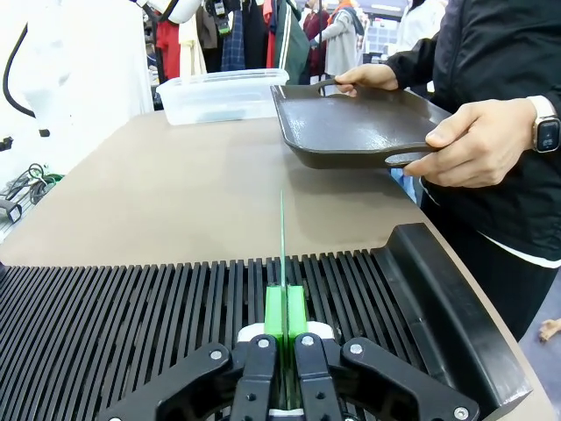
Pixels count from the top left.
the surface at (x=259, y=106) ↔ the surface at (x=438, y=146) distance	54 centimeters
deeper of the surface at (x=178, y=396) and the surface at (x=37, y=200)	The surface at (x=37, y=200)
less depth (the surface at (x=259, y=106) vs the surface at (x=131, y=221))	The surface at (x=131, y=221)
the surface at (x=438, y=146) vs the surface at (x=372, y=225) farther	The surface at (x=372, y=225)
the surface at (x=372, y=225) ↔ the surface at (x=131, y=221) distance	29 centimeters
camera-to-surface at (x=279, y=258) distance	29 centimeters
